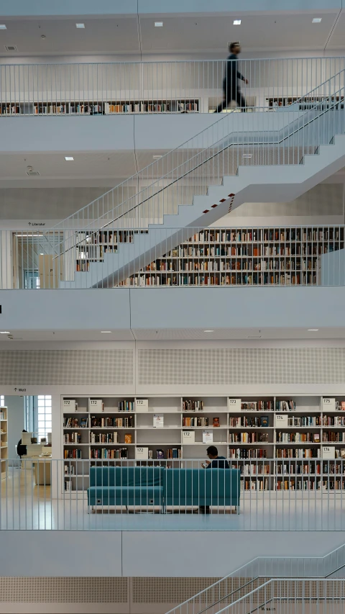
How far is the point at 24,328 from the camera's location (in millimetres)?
9328

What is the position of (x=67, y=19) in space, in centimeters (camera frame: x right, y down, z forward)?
(-196, -534, 1135)

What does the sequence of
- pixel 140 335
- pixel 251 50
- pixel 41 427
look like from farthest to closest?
pixel 41 427 → pixel 251 50 → pixel 140 335

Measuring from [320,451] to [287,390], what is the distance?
1308 millimetres

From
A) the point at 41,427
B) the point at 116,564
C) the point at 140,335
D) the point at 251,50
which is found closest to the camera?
the point at 116,564

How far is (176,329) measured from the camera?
9406 mm

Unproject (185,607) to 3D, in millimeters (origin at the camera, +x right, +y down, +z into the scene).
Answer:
(234, 5281, 10711)

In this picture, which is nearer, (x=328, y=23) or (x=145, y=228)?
(x=145, y=228)

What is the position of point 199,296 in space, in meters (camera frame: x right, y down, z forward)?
(0.41, -0.16, 9.27)

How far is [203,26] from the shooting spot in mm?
11594

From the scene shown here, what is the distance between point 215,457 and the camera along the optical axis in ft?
31.3

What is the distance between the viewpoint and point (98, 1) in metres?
11.1

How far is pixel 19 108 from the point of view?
12.2 m

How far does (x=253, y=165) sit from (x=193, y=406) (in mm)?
4728

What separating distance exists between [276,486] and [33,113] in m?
8.67

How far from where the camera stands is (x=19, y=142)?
34.6 feet

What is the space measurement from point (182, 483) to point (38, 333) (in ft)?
11.1

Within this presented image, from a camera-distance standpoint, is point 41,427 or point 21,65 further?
point 41,427

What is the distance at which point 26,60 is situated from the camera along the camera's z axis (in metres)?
12.5

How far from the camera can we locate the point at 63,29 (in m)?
11.7

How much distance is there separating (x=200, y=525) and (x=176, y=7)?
29.2 feet

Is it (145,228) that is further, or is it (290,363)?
(290,363)

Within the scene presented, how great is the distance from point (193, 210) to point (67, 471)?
559cm
